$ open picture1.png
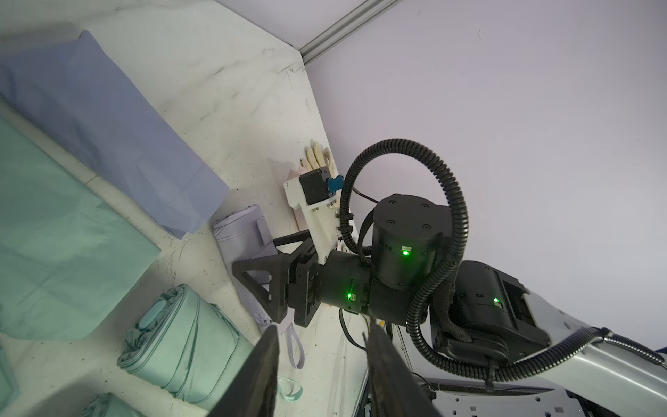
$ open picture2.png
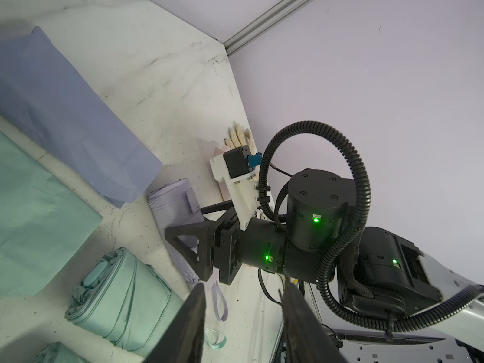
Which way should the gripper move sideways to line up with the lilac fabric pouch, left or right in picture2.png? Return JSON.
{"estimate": "left"}
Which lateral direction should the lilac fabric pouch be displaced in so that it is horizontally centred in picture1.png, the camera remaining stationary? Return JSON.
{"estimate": "right"}
